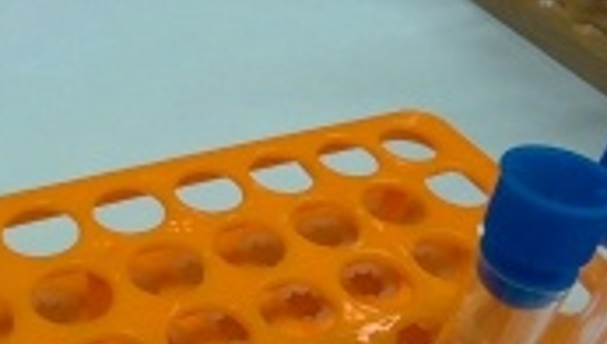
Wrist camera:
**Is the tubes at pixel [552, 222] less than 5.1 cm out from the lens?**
No.

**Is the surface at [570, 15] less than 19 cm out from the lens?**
No.

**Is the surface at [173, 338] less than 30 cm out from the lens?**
Yes.

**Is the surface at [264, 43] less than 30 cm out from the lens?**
No.

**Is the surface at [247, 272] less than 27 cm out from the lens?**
Yes.

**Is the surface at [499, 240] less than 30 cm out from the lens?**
Yes.

